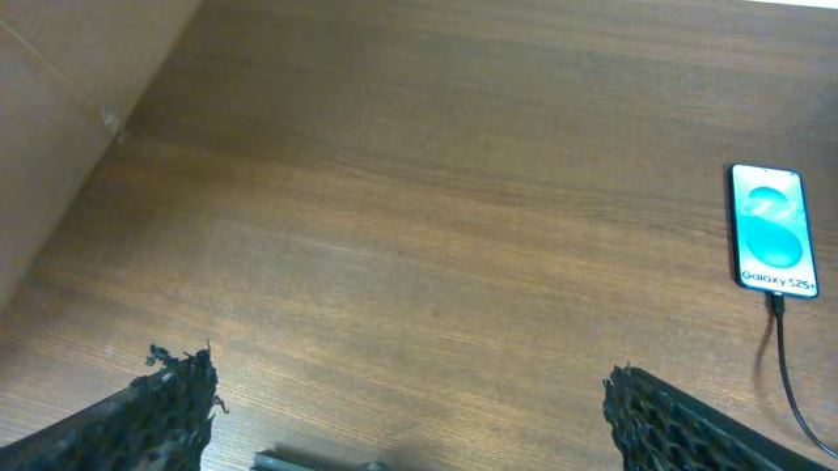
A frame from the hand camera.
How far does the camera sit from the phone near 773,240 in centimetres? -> 46.7
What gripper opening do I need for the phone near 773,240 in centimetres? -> 8.2
